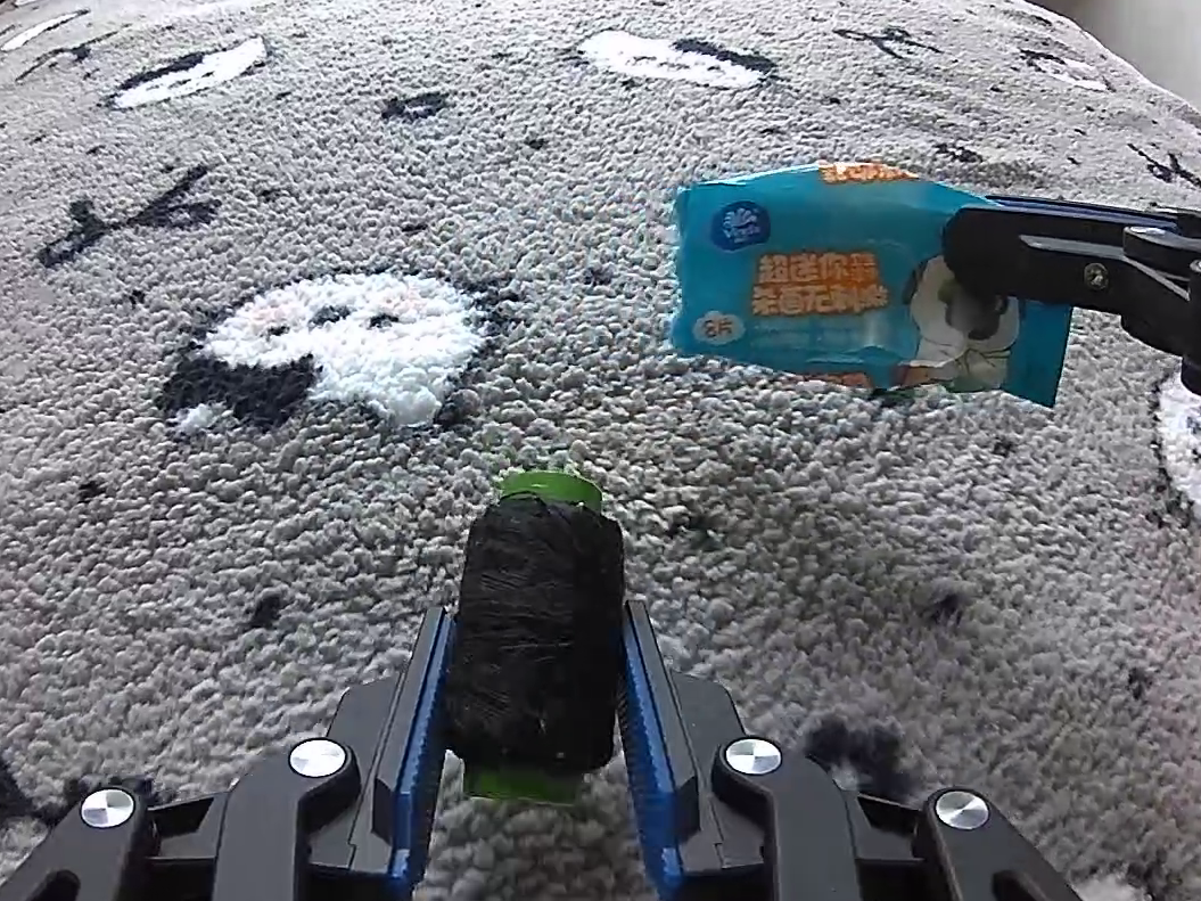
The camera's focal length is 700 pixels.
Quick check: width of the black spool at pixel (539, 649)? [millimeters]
26 mm.
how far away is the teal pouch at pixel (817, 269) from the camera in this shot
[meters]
0.146 m.
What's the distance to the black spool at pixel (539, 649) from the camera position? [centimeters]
10.1 cm.
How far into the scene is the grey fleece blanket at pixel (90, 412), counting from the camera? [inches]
7.0 in.
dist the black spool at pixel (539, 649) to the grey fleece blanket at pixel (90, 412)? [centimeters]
15.8 cm.
